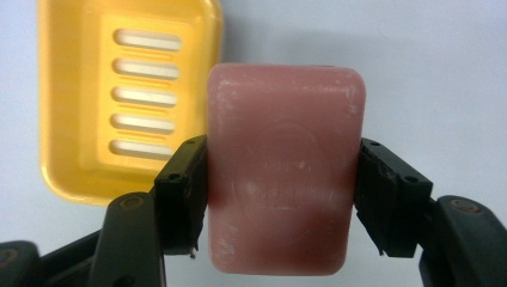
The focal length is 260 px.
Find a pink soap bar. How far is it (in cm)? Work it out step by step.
Position in the image: (286, 110)
Opposite edges: (208, 168), (354, 172)
Size in the image = sqrt((354 - 208)**2 + (172 - 168)**2) = 146 px
Physical size ~ 4.5 cm
Distance = focal length * physical size / size in the image = 260 * 4.5 / 146 = 8.0 cm
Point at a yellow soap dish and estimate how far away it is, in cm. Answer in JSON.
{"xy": [129, 50], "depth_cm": 15.8}
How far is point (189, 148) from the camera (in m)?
0.081
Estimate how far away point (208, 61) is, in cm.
13.9
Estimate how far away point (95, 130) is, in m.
0.164
